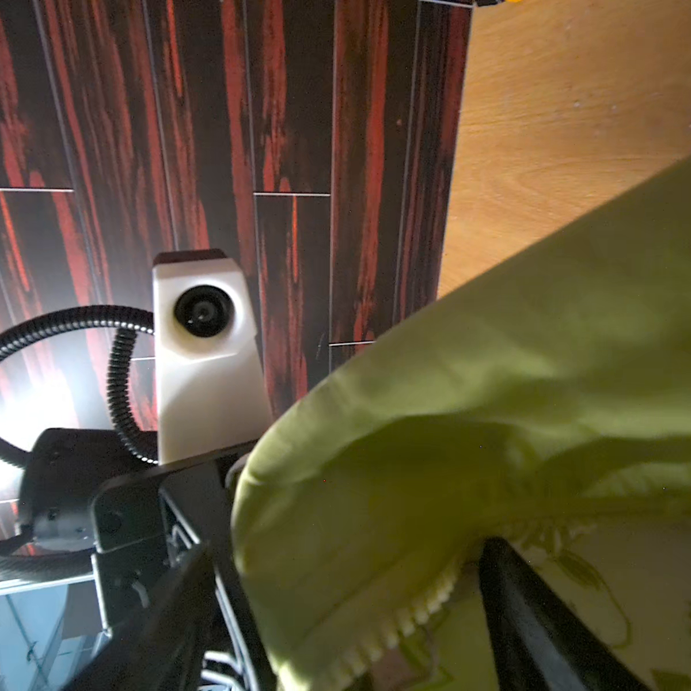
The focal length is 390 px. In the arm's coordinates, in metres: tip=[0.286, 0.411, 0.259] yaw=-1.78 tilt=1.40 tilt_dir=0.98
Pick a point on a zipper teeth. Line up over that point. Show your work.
Zipper teeth: pixel (510, 531)
Where the gripper would land: (337, 561)
Error right in the image ≈ 0.012 m
Error up in the image ≈ 0.010 m
Image right, in the arm's axes = (cos(yaw), sin(yaw)) = (cos(-1.78), sin(-1.78)) = (-0.208, -0.978)
Image up, in the arm's axes = (-sin(yaw), cos(yaw)) = (0.978, -0.208)
Move = error right × image right + error up × image up = 0.012 × (-0.208, -0.978) + 0.010 × (0.978, -0.208) = (0.007, -0.014) m
New position = tip + move = (0.286, 0.411) + (0.007, -0.014) = (0.293, 0.397) m
Distance to move = √(0.007² + (-0.014)²) = 0.016 m
Lined up to begin with (within 0.02 m)? 0.016 < 0.02, so yes
